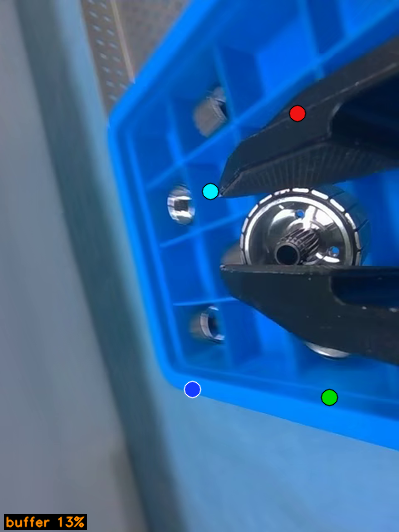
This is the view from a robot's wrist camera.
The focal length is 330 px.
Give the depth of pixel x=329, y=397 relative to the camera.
roughly 16.0 cm
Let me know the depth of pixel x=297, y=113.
roughly 6.4 cm
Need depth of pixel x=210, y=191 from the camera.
roughly 24.4 cm
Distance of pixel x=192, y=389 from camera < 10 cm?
no
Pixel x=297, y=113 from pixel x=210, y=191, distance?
roughly 18.2 cm
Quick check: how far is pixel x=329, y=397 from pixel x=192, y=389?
roughly 11.5 cm
